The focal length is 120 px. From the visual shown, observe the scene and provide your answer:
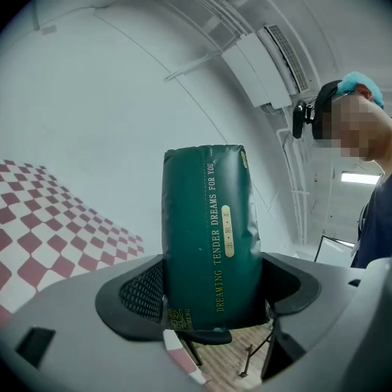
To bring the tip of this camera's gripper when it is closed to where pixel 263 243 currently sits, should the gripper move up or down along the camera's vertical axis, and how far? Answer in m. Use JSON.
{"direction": "down", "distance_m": 0.994}

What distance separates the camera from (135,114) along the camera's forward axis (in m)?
0.808

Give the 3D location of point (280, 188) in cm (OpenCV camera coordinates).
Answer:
(187.2, -16.9, 218.1)

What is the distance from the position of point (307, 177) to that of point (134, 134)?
9.277 ft

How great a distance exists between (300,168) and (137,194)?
90.15 inches

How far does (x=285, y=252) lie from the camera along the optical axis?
3.423 m

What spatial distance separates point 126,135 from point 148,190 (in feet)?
1.560

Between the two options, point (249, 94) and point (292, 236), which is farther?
point (292, 236)

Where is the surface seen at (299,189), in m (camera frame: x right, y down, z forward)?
(2.036, -0.135, 1.743)

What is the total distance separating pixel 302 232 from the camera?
2.732m

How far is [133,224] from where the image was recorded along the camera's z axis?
0.914 meters

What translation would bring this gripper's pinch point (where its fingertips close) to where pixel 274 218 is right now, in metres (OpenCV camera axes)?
(1.756, 0.472, 2.134)

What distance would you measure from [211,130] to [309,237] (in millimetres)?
5164

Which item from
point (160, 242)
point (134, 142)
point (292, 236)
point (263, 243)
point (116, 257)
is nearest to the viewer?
point (116, 257)

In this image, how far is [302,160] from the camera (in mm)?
1443

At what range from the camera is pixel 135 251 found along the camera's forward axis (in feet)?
2.202

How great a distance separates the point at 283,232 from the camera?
2794 millimetres

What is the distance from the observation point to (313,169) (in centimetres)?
199.2

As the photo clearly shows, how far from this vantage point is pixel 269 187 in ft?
6.304

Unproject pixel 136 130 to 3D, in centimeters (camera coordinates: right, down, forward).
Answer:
(-49.6, -52.8, 83.7)

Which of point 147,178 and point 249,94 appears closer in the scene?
point 147,178

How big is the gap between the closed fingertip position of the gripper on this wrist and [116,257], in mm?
622

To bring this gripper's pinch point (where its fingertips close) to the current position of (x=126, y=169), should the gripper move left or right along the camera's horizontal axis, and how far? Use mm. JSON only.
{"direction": "left", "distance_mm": 576}

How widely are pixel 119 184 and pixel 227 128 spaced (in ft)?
4.307

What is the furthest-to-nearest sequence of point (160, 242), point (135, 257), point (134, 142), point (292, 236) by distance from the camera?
point (292, 236) > point (160, 242) > point (134, 142) > point (135, 257)

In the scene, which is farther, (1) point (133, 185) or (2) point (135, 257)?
(1) point (133, 185)

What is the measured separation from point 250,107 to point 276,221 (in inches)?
98.05
